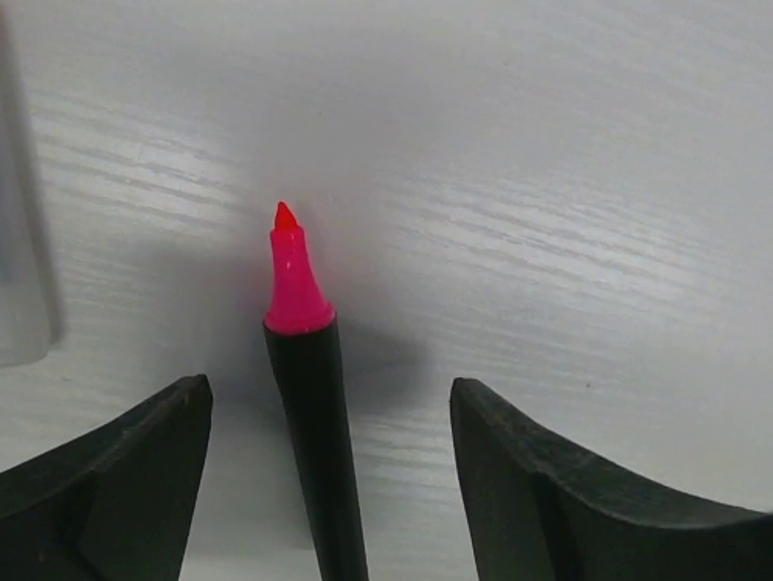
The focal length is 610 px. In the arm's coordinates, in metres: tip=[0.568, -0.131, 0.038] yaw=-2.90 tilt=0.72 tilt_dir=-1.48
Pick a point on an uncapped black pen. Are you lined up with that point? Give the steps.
Uncapped black pen: pixel (314, 426)
Going straight down, the gripper lands at: (329, 387)
Gap right in the picture ≈ -0.004 m
Gap up in the picture ≈ -0.008 m
Picture right, in the arm's axes = (cos(yaw), sin(yaw)) = (cos(-2.90), sin(-2.90)) = (-0.971, -0.239)
Picture up, in the arm's axes = (-sin(yaw), cos(yaw)) = (0.239, -0.971)
Move = gap right · picture right + gap up · picture up = -0.004 · (-0.971, -0.239) + (-0.008) · (0.239, -0.971) = (0.002, 0.009) m
Goal = tip + move = (0.568, -0.131) + (0.002, 0.009) = (0.570, -0.122) m
Distance to move = √(0.002² + 0.009²) = 0.009 m
Lined up (within 0.02 m)? 0.009 < 0.02, so yes
